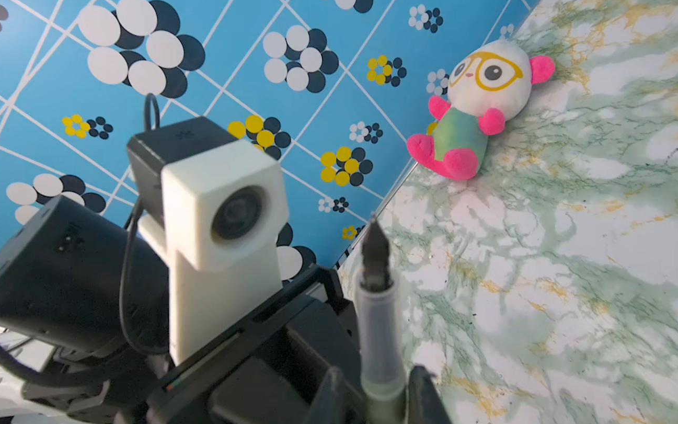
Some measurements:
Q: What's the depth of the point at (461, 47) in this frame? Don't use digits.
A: twenty-three inches
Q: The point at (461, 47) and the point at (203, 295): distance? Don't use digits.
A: twenty-four inches
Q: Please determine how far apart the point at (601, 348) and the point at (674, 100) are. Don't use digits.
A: nine inches
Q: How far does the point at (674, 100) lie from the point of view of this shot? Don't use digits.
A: twelve inches
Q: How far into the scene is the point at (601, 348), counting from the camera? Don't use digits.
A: eleven inches
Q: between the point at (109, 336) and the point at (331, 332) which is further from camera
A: the point at (109, 336)
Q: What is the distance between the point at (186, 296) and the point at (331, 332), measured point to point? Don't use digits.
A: two inches
